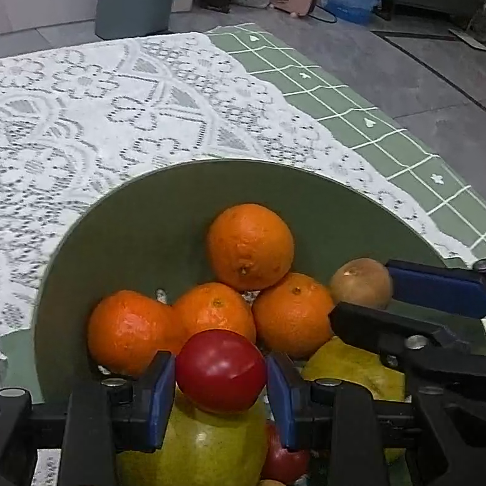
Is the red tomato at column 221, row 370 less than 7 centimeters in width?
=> Yes.
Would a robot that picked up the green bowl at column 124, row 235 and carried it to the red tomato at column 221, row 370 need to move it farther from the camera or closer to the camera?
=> Closer.
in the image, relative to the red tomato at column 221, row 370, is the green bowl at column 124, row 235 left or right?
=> Left.
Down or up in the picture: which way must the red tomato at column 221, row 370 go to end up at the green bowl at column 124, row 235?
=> Up.
